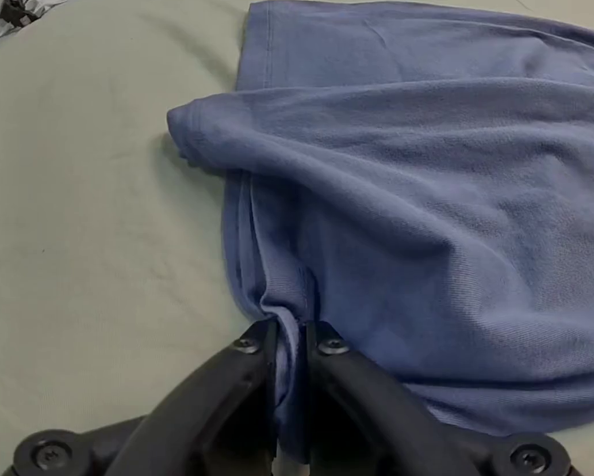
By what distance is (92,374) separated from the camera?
101 millimetres

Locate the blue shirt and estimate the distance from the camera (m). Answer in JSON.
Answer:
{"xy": [491, 208], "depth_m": 0.123}

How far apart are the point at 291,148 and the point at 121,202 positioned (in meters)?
0.084

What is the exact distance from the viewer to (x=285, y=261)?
12.2 cm

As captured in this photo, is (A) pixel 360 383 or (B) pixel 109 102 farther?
(B) pixel 109 102

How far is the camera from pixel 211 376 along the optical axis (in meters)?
0.080

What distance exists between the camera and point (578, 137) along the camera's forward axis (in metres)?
0.128

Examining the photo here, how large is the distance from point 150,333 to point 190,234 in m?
0.043

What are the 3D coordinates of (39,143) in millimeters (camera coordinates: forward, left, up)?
(171, 177, 57)

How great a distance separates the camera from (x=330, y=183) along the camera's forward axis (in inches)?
4.73

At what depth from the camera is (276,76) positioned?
0.173 m

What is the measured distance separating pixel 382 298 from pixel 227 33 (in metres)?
0.222

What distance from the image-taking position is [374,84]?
0.164 metres

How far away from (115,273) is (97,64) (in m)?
0.212

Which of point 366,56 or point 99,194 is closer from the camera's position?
point 99,194

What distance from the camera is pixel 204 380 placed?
79 mm

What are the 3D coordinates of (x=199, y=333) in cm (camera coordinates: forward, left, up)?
(10.9, 3.4, -3.4)
